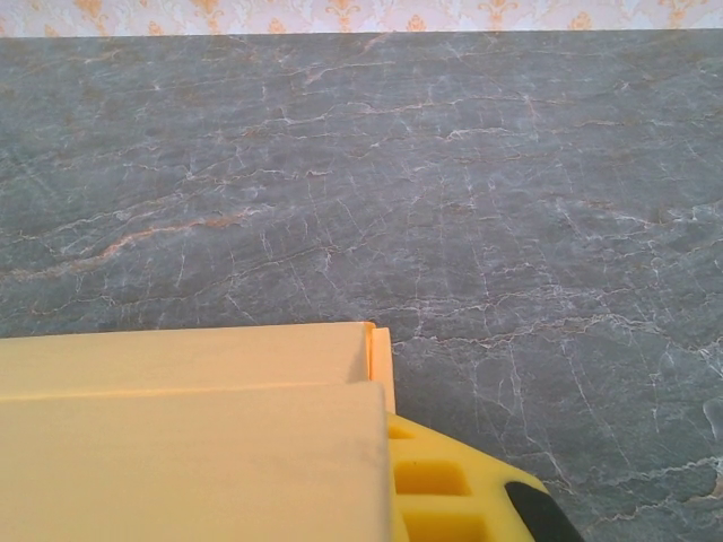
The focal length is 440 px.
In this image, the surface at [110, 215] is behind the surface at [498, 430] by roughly 107 millimetres.
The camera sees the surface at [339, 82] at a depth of 347 millimetres.
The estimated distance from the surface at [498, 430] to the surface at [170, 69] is 405 millimetres.
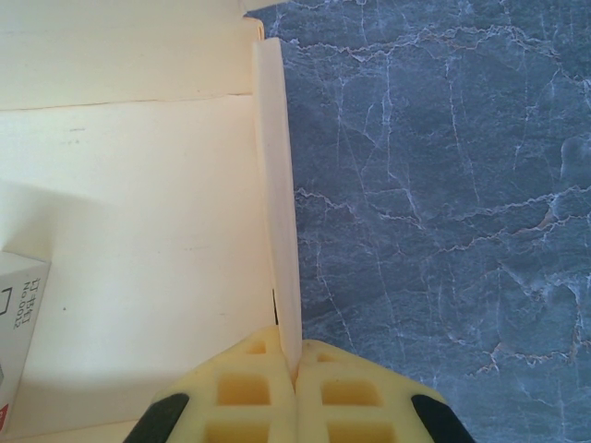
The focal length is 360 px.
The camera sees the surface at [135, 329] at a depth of 111 millimetres.
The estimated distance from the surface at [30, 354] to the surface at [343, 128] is 121 millimetres.
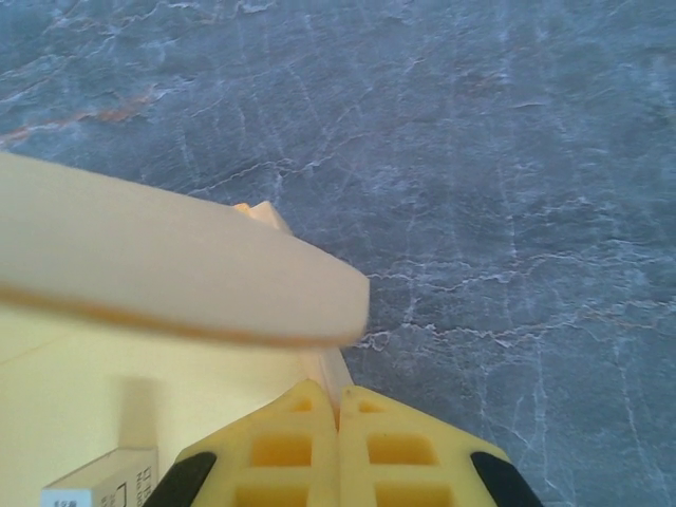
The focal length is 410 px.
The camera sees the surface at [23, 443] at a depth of 145 millimetres.
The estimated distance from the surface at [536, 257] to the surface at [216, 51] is 138 millimetres.
